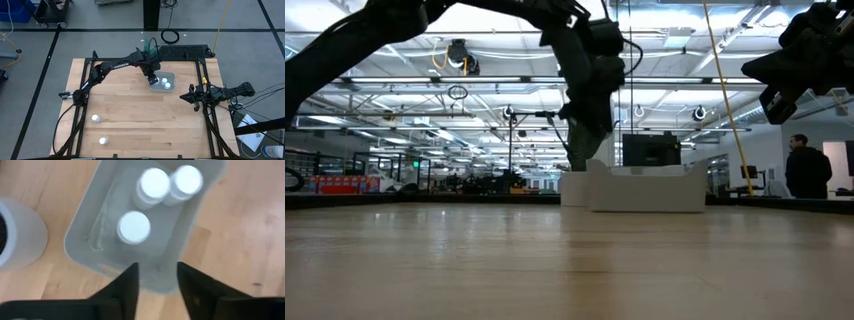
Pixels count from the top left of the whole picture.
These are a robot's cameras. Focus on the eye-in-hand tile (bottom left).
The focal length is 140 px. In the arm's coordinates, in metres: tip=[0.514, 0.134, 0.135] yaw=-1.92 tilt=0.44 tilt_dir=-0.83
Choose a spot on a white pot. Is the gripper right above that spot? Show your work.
White pot: at (18, 237)
Spot straight below the gripper: (132, 256)
Offset right in the image ≈ -0.127 m
Offset up in the image ≈ 0.024 m
Image right, in the arm's axes = (cos(yaw), sin(yaw)) = (cos(-1.92), sin(-1.92)) = (-0.342, -0.940)
Image up, in the arm's axes = (-sin(yaw), cos(yaw)) = (0.940, -0.342)
Move = offset right * image right + offset up * image up = -0.127 * (-0.342, -0.940) + 0.024 * (0.940, -0.342) = (0.066, 0.111) m
Goal = tip + move = (0.514, 0.134) + (0.066, 0.111) = (0.580, 0.245) m
Length of the move = sqrt(0.066^2 + 0.111^2) = 0.129 m
Lined up (within 0.02 m)? 0.129 >= 0.02, so no
